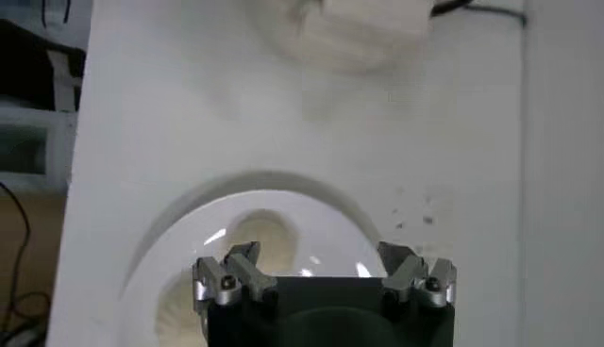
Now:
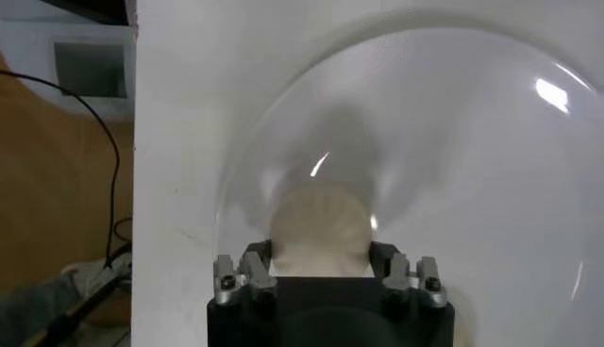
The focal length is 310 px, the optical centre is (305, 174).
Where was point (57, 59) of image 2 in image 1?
out of view
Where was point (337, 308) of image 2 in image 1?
on the gripper
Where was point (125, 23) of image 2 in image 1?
[53, 108]
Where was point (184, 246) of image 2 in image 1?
[94, 330]
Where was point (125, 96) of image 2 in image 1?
[42, 171]
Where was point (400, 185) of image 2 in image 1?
hidden
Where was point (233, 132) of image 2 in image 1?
[137, 245]
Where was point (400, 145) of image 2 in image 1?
hidden
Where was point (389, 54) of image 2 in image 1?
[239, 199]
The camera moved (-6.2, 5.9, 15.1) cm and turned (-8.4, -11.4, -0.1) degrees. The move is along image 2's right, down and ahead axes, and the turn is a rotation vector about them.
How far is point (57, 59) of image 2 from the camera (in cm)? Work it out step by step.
Same point in image 1: out of view, so can't triangulate
Depth ≈ 73.1 cm
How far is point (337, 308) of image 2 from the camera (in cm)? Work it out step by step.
Same point in image 1: it moves with the camera, so can't triangulate
Depth ≈ 14.0 cm
